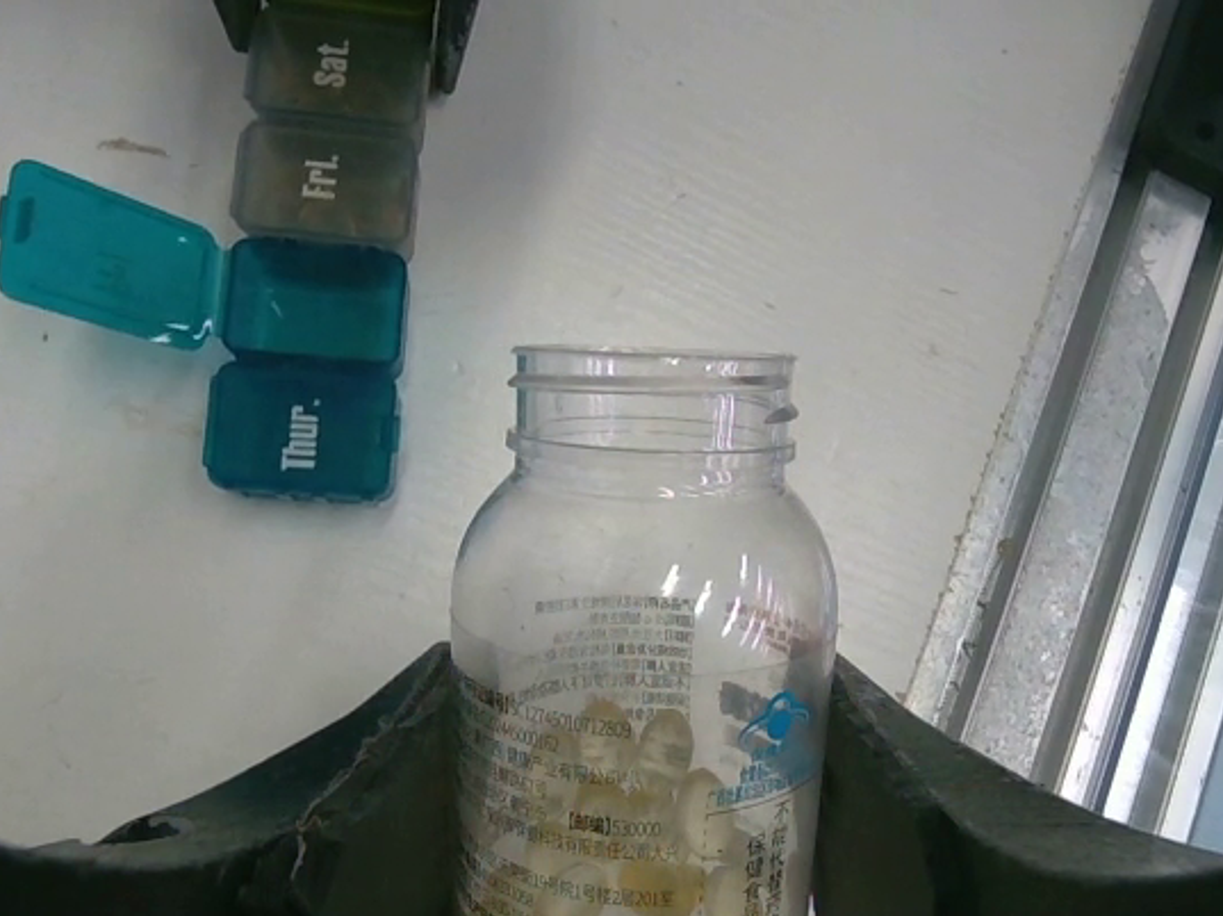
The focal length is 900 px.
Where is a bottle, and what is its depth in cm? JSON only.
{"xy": [647, 586], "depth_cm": 9.8}
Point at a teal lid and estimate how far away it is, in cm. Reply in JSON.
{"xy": [96, 256], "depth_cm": 17.3}
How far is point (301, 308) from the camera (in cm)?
19.8
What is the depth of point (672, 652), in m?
0.098
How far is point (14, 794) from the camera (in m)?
0.195
